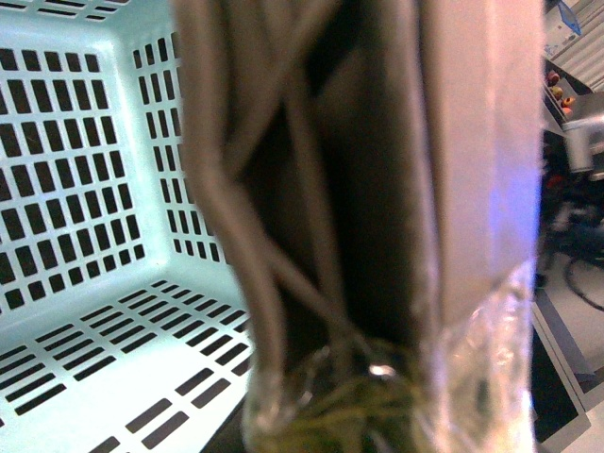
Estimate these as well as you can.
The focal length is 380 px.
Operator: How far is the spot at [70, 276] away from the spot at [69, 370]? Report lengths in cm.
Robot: around 8.5 cm
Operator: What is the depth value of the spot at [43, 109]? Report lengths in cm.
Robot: around 26.1 cm
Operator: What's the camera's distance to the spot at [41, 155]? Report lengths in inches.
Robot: around 10.3 in
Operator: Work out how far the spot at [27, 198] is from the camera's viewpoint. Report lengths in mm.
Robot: around 258 mm
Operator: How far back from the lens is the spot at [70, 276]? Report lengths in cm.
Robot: around 28.6 cm
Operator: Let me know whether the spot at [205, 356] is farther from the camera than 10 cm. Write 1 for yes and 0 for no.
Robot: 1
